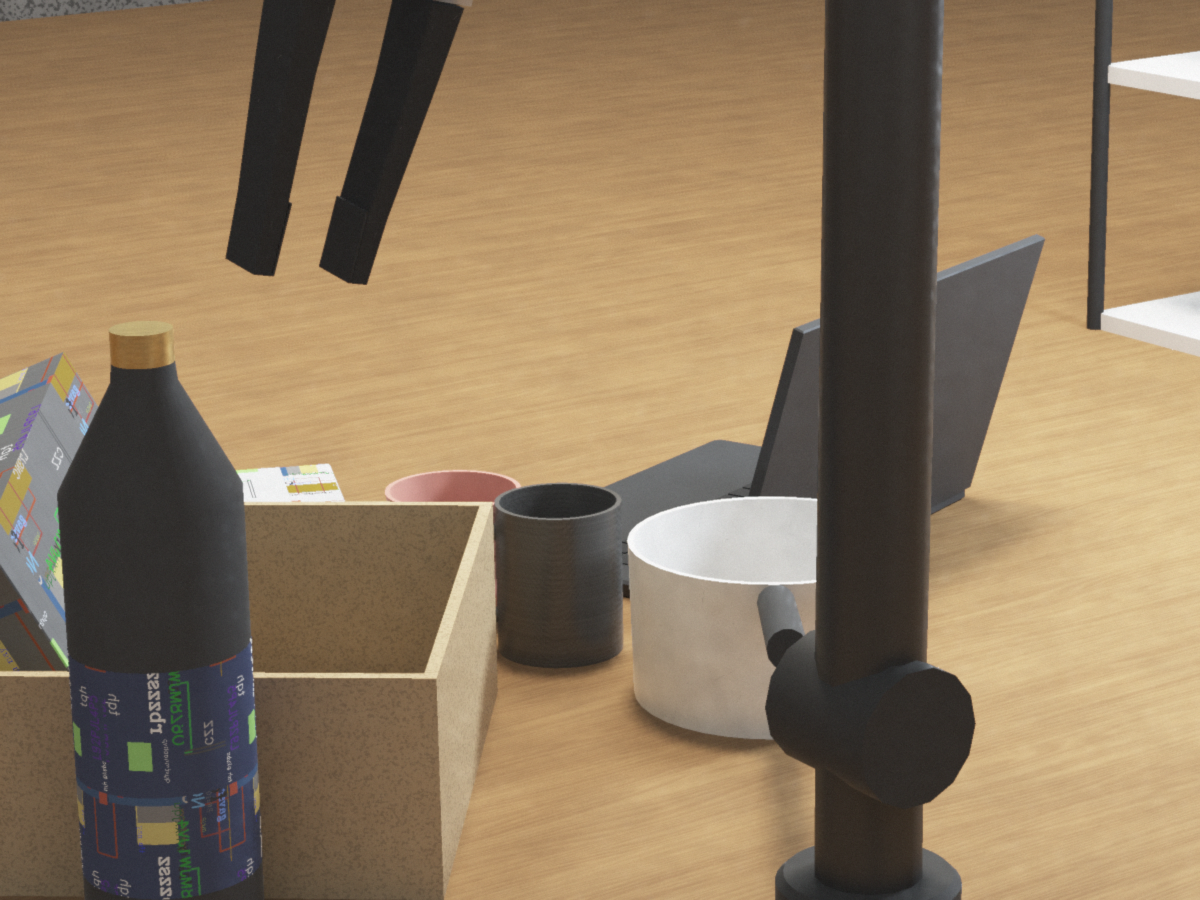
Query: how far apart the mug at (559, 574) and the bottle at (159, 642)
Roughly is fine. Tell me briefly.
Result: I get 0.5 m.
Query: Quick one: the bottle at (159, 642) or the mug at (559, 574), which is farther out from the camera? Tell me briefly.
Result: I think the mug.
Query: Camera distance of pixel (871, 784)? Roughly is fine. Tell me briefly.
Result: It's roughly 1.4 m from the lens.
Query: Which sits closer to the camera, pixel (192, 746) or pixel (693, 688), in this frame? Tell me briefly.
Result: Pixel (192, 746).
